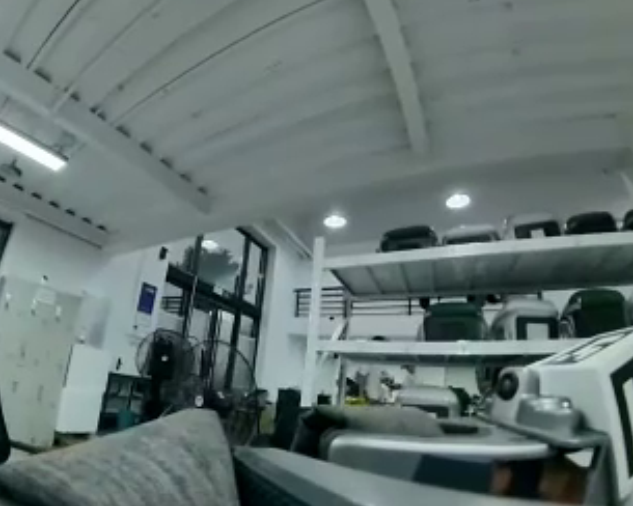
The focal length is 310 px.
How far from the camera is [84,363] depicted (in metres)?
2.753

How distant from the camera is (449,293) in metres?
2.040

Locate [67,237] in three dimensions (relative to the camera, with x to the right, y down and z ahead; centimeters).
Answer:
(-319.0, -29.7, 325.5)

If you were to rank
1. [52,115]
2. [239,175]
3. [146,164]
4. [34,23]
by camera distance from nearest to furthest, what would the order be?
[34,23] < [52,115] < [146,164] < [239,175]

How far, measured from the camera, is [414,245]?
1.807 metres

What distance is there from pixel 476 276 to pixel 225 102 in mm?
1879

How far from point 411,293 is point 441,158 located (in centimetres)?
95.3

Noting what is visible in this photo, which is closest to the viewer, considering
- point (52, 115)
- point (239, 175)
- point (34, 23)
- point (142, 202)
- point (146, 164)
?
point (34, 23)

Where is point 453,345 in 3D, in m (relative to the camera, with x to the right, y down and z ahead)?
(0.596, 0.375, 1.328)

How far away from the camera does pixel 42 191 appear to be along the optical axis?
274.3 centimetres

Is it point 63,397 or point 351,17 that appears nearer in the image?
point 351,17

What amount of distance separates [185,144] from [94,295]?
2.672 metres

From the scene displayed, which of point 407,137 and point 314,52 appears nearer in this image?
point 314,52

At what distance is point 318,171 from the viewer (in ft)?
8.600

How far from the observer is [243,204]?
2.844m

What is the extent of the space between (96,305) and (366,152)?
12.287 ft

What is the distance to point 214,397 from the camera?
1.806 meters

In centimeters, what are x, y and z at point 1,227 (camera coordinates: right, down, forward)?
(-376.3, -46.2, 260.1)

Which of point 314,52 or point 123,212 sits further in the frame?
point 123,212

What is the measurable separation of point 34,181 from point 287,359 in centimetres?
640.6

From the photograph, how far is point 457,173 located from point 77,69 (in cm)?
264.8

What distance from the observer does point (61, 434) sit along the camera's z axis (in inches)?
92.10

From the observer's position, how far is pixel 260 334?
21.723 ft
